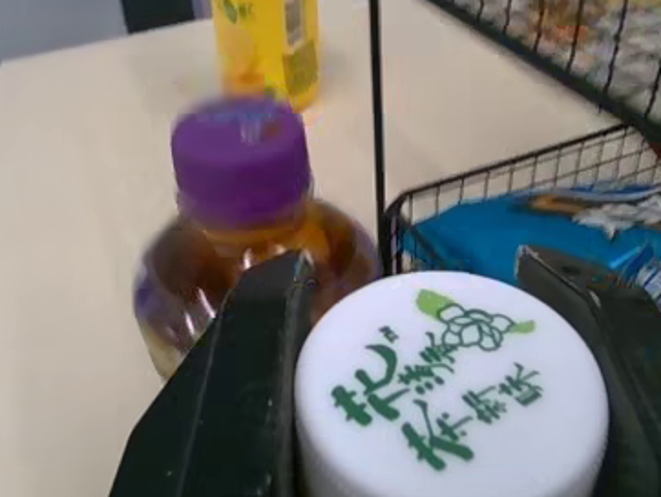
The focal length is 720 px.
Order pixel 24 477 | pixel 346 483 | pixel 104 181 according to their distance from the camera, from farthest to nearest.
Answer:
pixel 104 181
pixel 24 477
pixel 346 483

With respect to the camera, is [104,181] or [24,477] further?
[104,181]

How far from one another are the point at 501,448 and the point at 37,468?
24.7 centimetres

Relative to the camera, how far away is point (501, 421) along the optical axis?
6.7 cm

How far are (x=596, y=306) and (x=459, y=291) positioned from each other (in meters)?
0.015

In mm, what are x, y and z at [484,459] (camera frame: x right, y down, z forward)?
(14, 19, 64)

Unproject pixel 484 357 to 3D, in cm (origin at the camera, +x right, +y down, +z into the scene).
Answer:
(1.6, 1.1, 7.3)

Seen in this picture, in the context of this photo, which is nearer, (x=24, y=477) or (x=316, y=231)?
(x=316, y=231)

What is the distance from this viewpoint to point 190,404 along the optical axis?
66 millimetres

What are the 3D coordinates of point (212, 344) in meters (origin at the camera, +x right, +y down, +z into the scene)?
(-0.012, 0.009, 0.073)

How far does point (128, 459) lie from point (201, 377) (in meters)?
0.010

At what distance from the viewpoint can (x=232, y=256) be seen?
16.0 cm

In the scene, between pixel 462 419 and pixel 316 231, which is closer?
pixel 462 419

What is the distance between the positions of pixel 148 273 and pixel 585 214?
0.143 m

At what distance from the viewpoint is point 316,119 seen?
1.453 feet

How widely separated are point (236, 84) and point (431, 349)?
1.271 feet

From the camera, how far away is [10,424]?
28.4 cm

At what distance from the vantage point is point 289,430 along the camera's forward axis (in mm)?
69

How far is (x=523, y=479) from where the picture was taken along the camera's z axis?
63 mm

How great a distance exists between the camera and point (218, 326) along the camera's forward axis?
0.248ft

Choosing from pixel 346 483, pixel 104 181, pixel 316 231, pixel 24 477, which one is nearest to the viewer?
pixel 346 483

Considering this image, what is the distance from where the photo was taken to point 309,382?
7.1 centimetres

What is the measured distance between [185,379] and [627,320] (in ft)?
0.149
